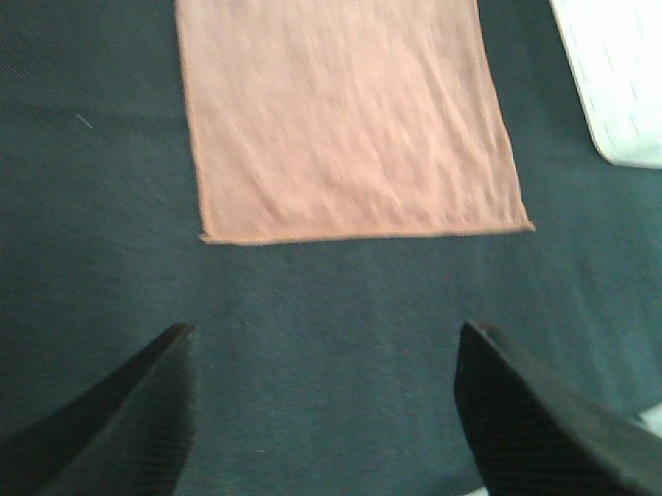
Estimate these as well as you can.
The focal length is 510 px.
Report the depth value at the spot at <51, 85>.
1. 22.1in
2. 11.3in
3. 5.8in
2
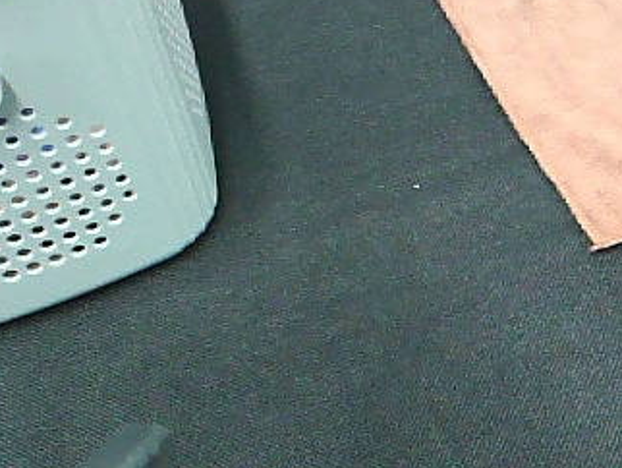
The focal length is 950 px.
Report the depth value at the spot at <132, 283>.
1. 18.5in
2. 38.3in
1
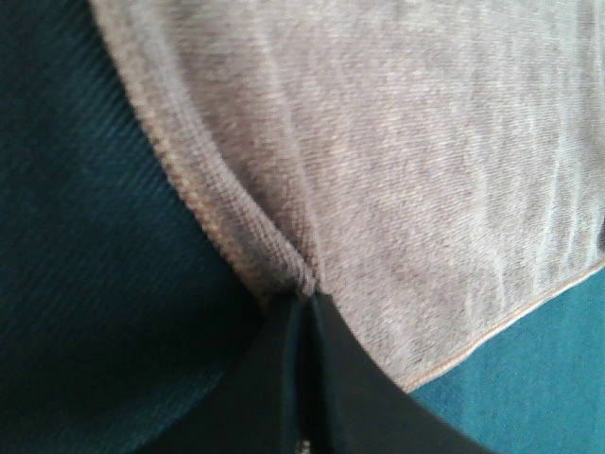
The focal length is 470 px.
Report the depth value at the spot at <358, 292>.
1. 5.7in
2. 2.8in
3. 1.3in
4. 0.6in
1
